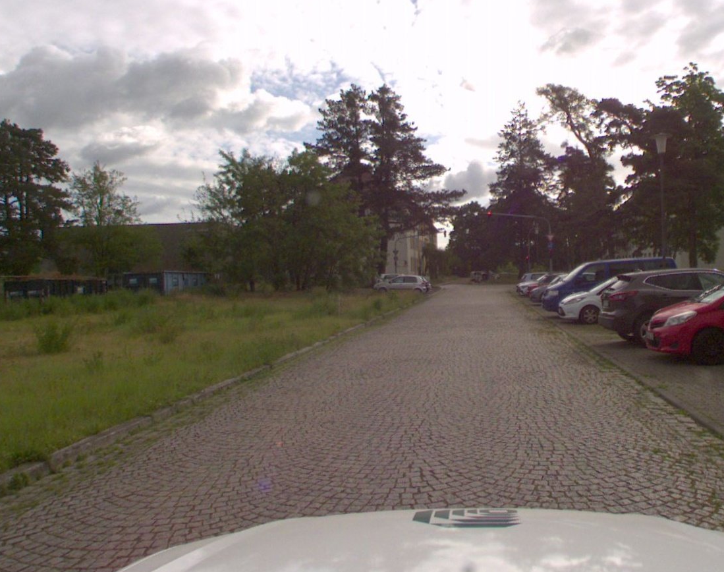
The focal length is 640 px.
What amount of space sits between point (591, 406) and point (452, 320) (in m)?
14.1

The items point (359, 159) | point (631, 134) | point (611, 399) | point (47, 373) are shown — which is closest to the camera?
point (611, 399)

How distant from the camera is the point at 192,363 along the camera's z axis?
483 inches

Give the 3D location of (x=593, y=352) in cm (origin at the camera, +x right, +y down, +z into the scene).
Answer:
(471, 133, 1236)

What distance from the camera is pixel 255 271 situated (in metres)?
42.9

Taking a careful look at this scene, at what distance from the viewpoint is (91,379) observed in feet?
33.8

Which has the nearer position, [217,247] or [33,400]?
[33,400]

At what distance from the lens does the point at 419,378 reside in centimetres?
957

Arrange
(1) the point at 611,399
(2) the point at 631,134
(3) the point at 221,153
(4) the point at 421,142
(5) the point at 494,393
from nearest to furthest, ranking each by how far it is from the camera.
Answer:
(1) the point at 611,399
(5) the point at 494,393
(2) the point at 631,134
(3) the point at 221,153
(4) the point at 421,142

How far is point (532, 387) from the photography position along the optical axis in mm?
8229

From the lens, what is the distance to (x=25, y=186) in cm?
7125

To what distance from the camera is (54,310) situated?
90.0 feet

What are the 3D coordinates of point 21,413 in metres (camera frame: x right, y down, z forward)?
(-3.29, 1.24, 6.98)

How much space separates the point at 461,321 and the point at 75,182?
62.6 m

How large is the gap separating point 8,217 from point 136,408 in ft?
236

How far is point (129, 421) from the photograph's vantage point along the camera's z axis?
7595 millimetres

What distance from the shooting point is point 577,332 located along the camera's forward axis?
1631 centimetres

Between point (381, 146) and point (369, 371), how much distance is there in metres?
53.0

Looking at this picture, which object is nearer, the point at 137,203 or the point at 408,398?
the point at 408,398

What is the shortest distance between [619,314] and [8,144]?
7486 centimetres

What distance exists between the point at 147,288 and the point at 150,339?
1881 cm

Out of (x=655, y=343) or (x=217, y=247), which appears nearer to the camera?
(x=655, y=343)

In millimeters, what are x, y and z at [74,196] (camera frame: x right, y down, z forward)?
(-29871, -9568, 73581)
